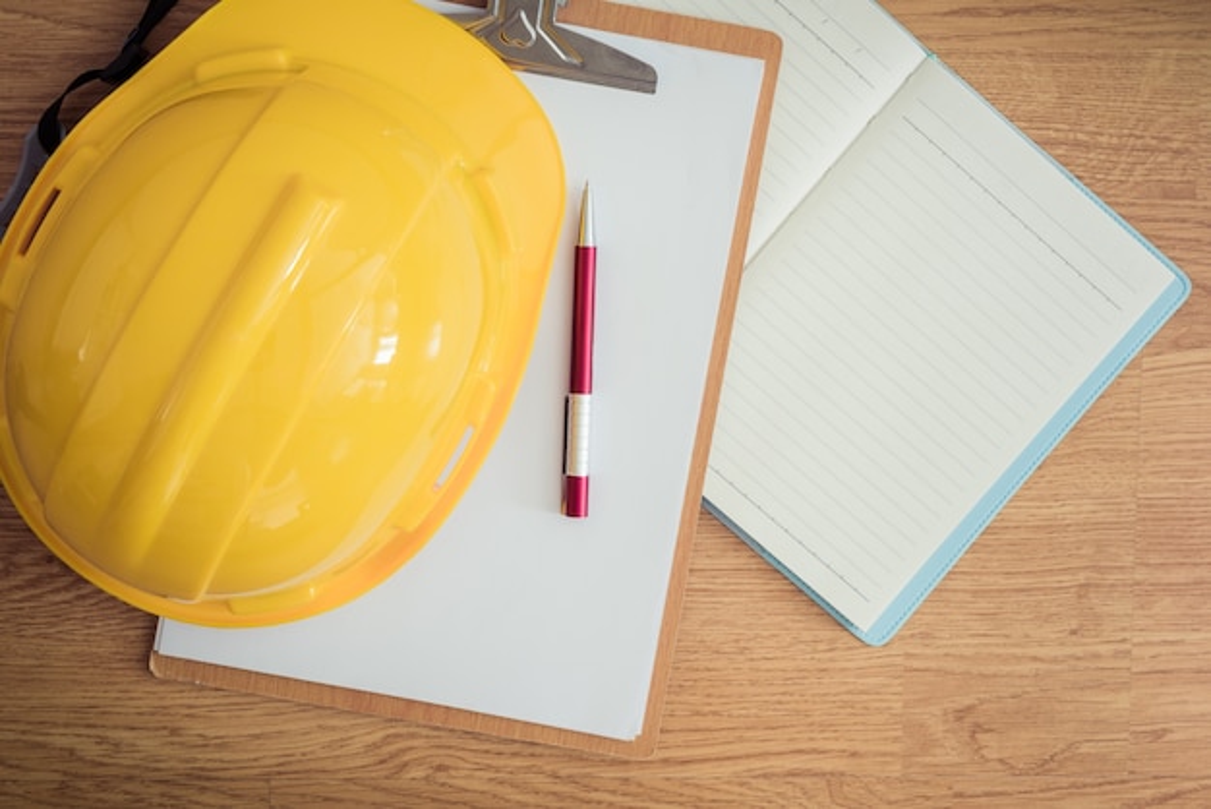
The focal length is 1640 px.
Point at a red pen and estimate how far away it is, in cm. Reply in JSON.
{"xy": [579, 370], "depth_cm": 68.5}
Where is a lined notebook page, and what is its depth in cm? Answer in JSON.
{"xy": [912, 343], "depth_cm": 70.9}
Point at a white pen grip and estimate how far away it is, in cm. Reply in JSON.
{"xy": [577, 434], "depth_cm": 68.6}
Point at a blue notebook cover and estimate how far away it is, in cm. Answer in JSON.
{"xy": [1041, 436], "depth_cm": 71.0}
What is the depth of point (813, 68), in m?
0.71
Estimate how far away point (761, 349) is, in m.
0.71
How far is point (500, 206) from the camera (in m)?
0.64
